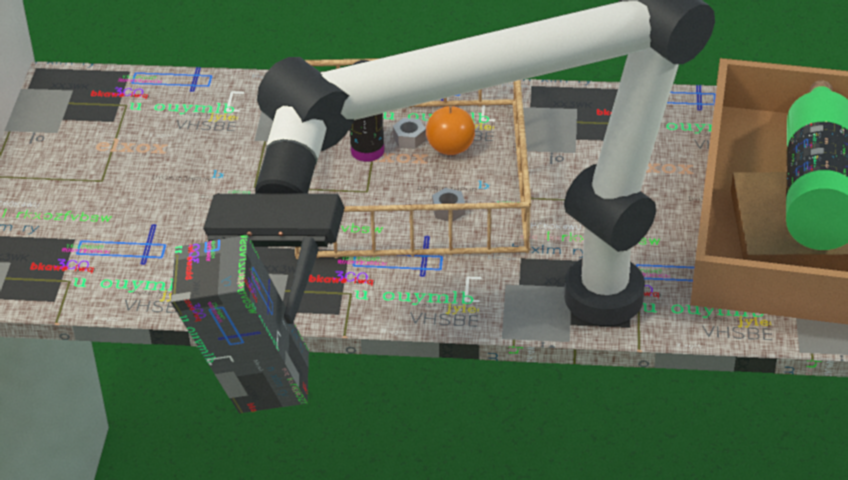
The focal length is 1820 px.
How far do you reckon the bottle near x=818, y=168 is from the box near x=240, y=324 in meters? Digits only.

0.80

Depth to the bottle near x=818, y=168, please. Answer in meters. Digits only.

2.18

How far does the box near x=240, y=324 lie from the point of view of this shot in meters? Digits only.

1.72

what is distance of the nut near x=448, y=198 to the camera
Answer in meters. Digits only.

2.34

Tell me: pixel x=364, y=251 or pixel x=693, y=77, which is nearer the camera?

pixel x=364, y=251

I'm trying to tell which is farther from the camera, pixel x=779, y=143 or pixel x=340, y=442.

pixel x=340, y=442

